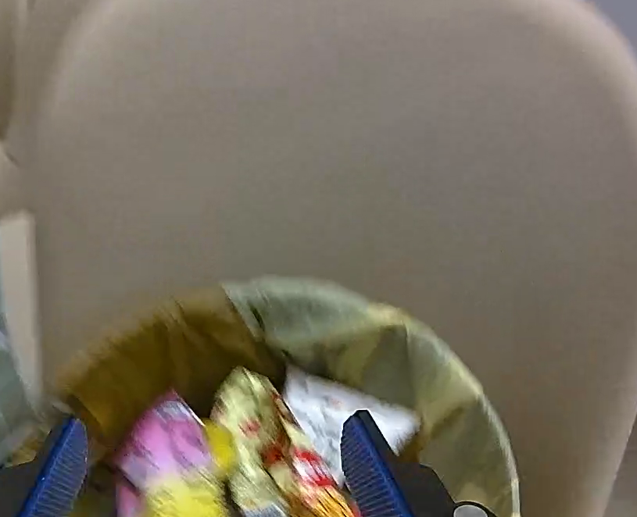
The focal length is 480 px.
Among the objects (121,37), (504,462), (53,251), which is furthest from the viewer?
(53,251)

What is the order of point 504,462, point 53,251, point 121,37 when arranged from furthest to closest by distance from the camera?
point 53,251
point 121,37
point 504,462

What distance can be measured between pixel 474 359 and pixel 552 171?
0.11 metres

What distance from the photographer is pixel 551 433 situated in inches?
10.90

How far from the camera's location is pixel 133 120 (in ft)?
0.76

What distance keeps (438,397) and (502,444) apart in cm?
4.3

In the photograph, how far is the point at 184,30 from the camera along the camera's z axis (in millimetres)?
225

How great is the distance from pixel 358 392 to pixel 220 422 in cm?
7.7

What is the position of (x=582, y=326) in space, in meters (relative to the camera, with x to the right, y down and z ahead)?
(0.159, 0.036, 0.255)

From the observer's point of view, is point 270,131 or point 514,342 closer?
point 270,131

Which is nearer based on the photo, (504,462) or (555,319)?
(504,462)

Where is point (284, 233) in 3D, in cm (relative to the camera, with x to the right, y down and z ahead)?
(-1.7, -1.3, 25.2)

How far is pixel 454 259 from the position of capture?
25.2cm

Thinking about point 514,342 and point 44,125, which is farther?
point 514,342

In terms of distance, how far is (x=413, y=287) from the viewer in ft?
0.85

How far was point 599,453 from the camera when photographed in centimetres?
27.7

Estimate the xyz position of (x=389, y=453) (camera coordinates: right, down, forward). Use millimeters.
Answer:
(17, 41, 98)

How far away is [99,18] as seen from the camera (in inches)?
8.74

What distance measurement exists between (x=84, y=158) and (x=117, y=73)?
5.0 cm

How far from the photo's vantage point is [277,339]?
10.18 inches

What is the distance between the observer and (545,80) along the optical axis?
22.5cm

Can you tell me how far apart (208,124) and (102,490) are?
197 millimetres

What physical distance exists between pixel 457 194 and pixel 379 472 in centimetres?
17.9
